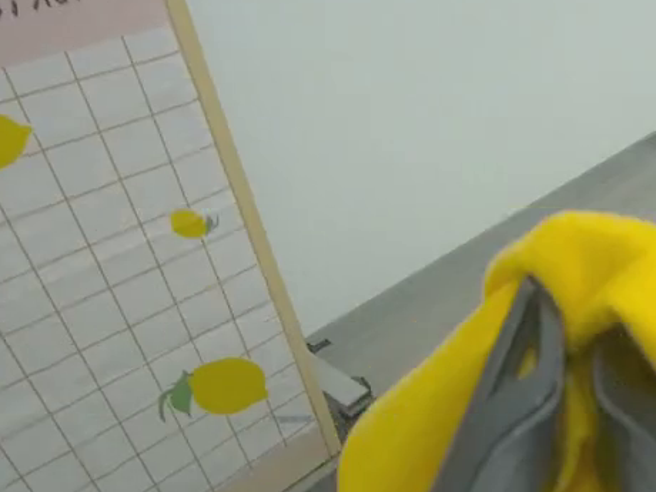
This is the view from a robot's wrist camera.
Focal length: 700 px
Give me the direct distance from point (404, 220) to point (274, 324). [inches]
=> They're about 13.4 inches apart.
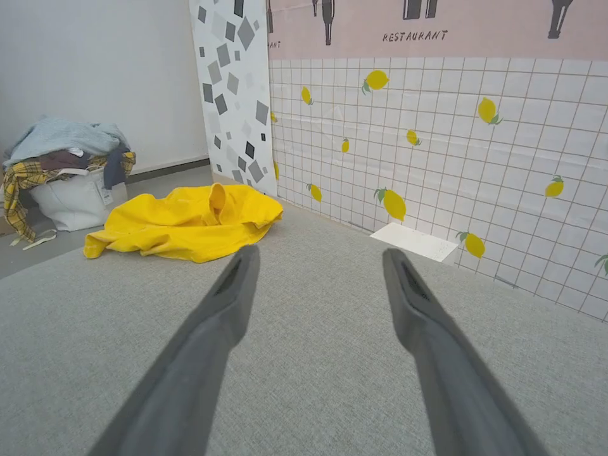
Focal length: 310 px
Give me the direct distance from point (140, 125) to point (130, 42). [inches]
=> They're about 15.8 inches apart.
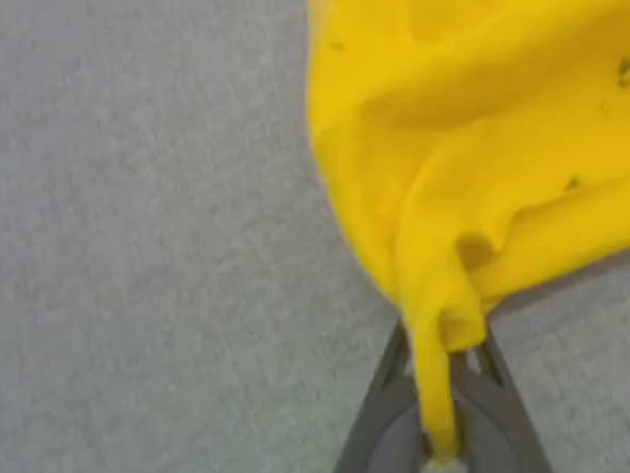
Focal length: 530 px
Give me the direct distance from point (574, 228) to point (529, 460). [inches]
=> They're about 2.4 inches apart.
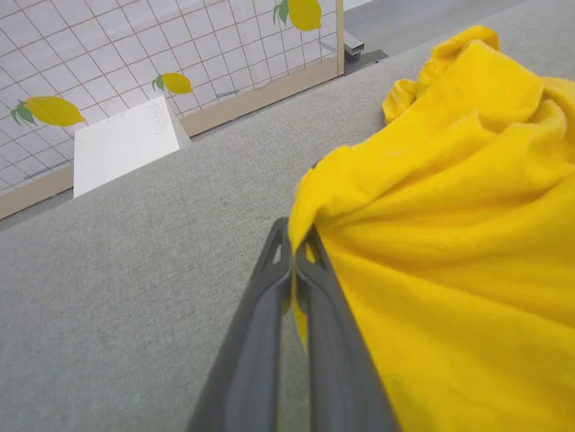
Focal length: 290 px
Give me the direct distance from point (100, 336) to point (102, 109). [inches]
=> They're about 24.6 inches apart.
